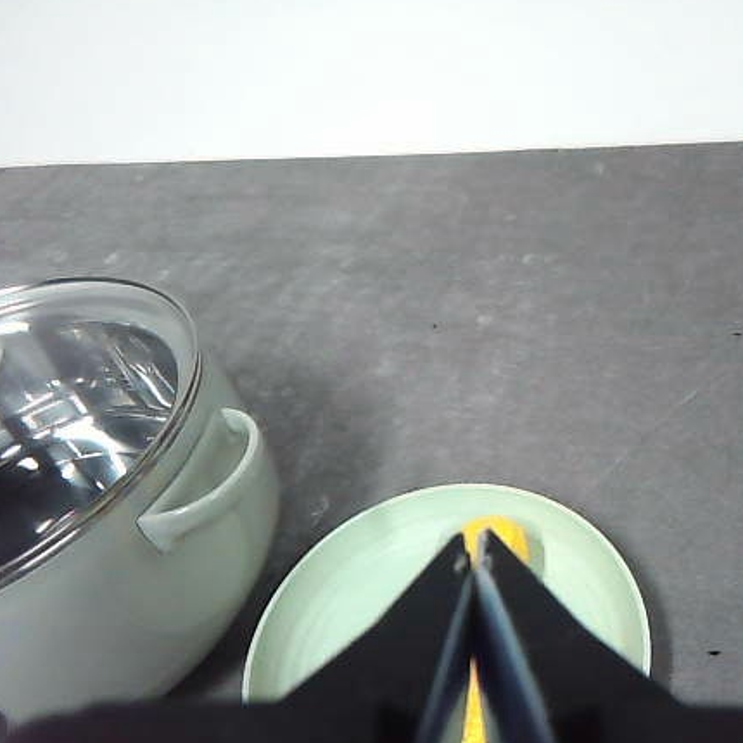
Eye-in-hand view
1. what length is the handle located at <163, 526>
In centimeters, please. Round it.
About 7 centimeters, I think.
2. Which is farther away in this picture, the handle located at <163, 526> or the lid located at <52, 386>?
The lid, it's more distant.
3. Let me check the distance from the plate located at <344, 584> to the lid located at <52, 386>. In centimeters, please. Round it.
roughly 22 centimeters
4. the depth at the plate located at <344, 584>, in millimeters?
I'd say 433 millimeters.
